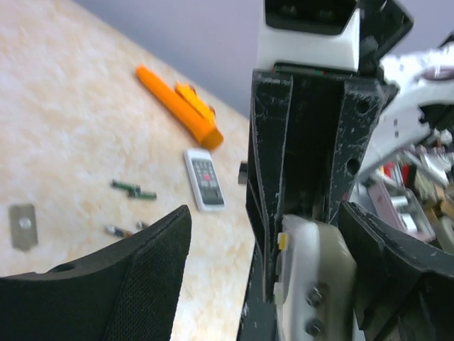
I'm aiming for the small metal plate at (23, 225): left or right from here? left
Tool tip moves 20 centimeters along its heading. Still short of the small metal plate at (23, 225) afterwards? No
